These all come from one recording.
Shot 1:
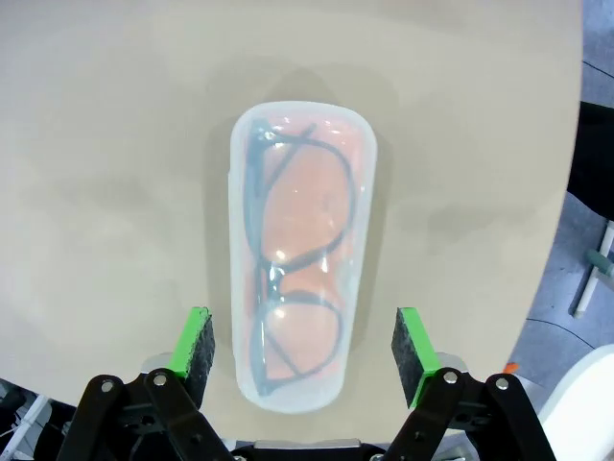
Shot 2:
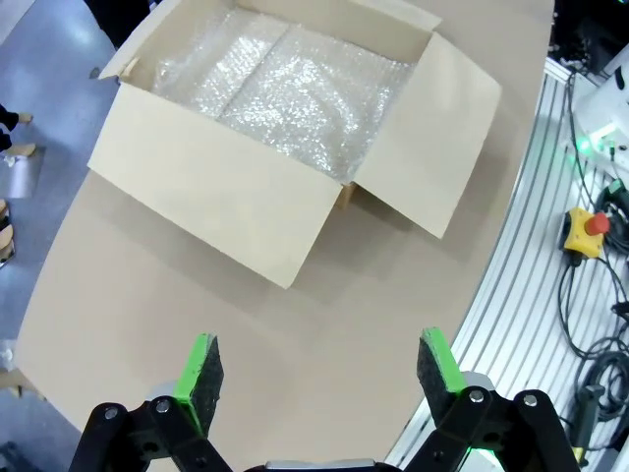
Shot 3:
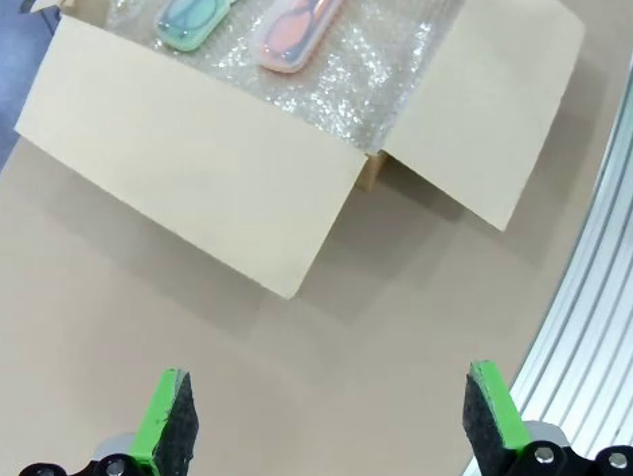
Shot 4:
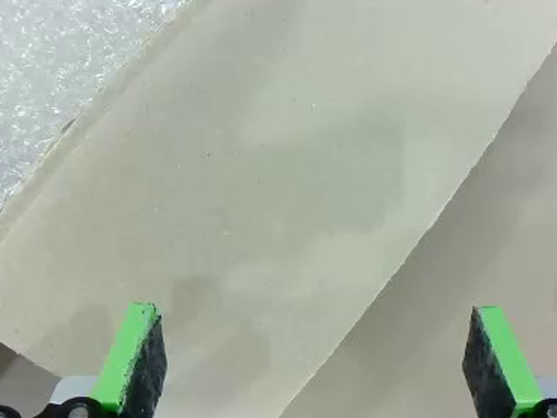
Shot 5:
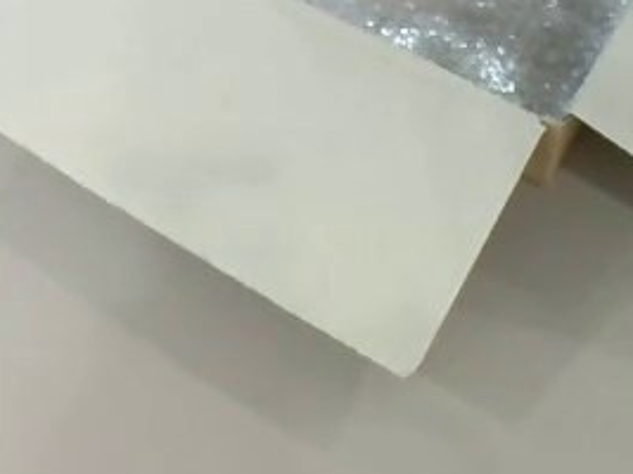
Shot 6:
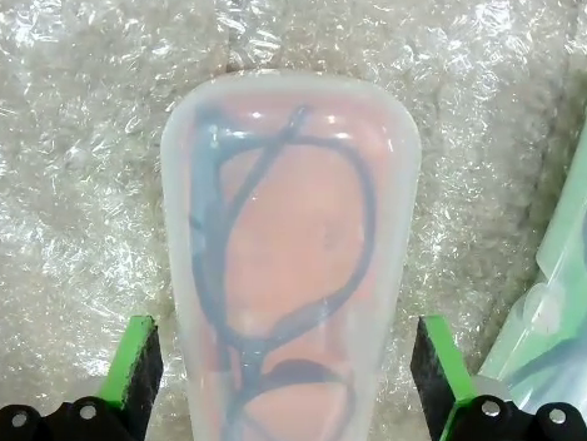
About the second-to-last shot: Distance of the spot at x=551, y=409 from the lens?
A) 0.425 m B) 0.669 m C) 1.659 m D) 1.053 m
A)
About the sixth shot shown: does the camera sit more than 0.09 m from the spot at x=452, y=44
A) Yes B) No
A)
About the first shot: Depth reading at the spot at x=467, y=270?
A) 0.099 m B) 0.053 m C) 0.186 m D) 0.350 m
C)
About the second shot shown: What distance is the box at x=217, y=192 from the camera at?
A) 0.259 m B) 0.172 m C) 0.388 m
C)
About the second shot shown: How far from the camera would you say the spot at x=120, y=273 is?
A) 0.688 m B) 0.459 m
B)
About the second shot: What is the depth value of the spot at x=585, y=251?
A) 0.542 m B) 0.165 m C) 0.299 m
A)
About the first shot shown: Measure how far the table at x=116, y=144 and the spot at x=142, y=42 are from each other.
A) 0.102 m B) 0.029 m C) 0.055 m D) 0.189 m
C)
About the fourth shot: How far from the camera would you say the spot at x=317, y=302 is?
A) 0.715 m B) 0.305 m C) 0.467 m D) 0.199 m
D)
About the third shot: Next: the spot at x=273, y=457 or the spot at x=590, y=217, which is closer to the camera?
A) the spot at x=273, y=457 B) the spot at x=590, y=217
A)
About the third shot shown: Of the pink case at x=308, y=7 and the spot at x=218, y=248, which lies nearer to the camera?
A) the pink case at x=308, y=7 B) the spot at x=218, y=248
B)
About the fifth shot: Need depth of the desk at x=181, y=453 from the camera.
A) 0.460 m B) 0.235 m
A)
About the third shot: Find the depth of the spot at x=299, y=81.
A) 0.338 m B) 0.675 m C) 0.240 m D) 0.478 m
D)
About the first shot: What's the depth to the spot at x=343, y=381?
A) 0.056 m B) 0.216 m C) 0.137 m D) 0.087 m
B)
